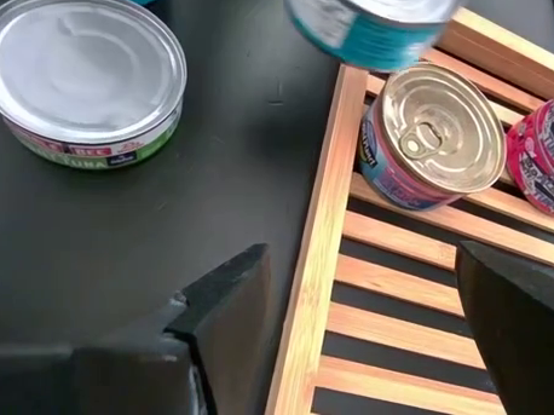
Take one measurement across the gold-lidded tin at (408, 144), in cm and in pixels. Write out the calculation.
True size: about 9.2 cm
Opposite edges: (360, 166), (492, 108)
Apparent size = sqrt((492 - 360)^2 + (166 - 108)^2) = 144 px
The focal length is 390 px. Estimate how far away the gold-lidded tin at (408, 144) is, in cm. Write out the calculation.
Distance = focal length * true size / apparent size = 390 * 9.2 / 144 = 24.9 cm
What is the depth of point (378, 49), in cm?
19.1
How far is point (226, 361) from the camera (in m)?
0.08
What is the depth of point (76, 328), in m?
0.17
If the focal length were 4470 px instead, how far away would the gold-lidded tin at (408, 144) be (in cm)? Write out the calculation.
Distance = focal length * true size / apparent size = 4470 * 9.2 / 144 = 285.6 cm
